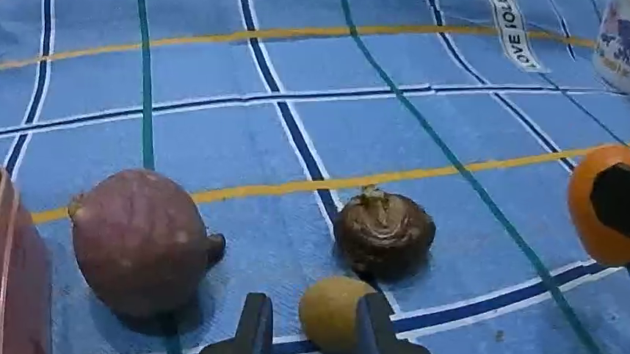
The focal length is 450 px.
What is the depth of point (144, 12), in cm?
30.6
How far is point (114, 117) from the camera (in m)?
0.244
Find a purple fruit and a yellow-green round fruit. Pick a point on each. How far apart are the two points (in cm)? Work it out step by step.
Purple fruit: pixel (143, 247), depth: about 12.8 cm
Yellow-green round fruit: pixel (327, 309), depth: about 14.2 cm
Gap in the image plane: about 5.9 cm
Depth gap = 14.2 - 12.8 = 1.4 cm
Total distance = sqrt(gap in the image plane^2 + depth gap^2) = sqrt(5.9^2 + 1.4^2) = 6.1 cm
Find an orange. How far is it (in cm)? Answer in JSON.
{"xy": [608, 247], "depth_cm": 11.7}
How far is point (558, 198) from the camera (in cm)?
21.9
